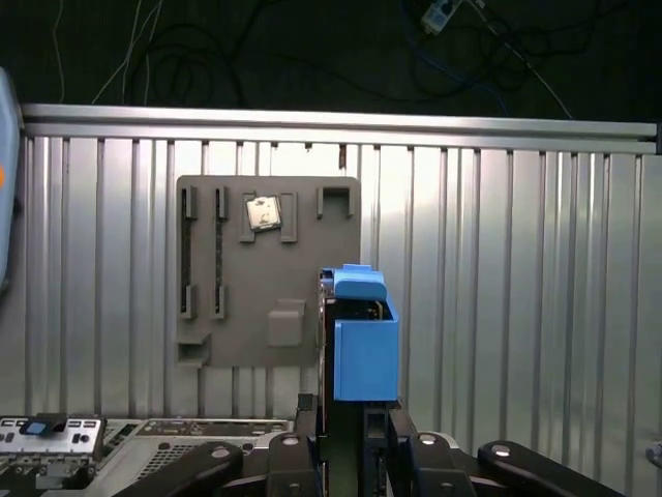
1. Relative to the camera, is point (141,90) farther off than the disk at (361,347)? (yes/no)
yes
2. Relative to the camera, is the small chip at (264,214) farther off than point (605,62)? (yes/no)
no
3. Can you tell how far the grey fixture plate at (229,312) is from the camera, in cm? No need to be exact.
It's 47 cm away.
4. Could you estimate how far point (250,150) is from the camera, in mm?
Somewhere near 473 mm.
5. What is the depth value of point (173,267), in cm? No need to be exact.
47 cm from the camera.
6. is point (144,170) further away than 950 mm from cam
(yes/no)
no
